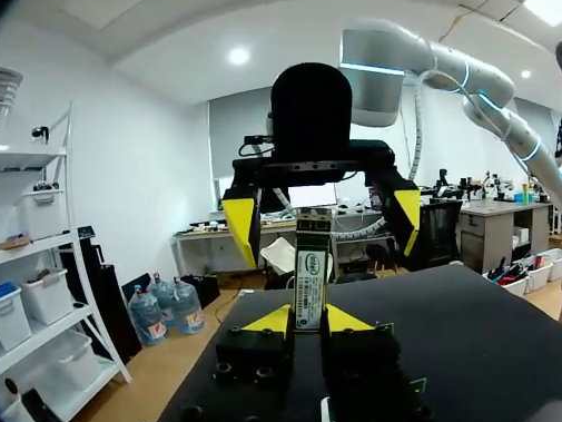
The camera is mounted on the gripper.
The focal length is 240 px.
> How far is the optical module at (309, 272) from where the picture was taken?
The optical module at (309, 272) sits about 9 centimetres away.
> How far is the spot at (283, 28) from where the picture was taken?
The spot at (283, 28) sits about 165 centimetres away.
> How far is the spot at (213, 284) from where the picture was taken?
The spot at (213, 284) sits about 243 centimetres away.
> How far is the spot at (153, 159) from where the picture was taken?
The spot at (153, 159) sits about 237 centimetres away.
> How far is the spot at (263, 329) from where the picture was taken?
The spot at (263, 329) sits about 8 centimetres away.
> How far is the spot at (125, 284) from where the picture was taken?
The spot at (125, 284) sits about 177 centimetres away.
> Quick one: depth of the spot at (486, 163)?
Its depth is about 237 centimetres.
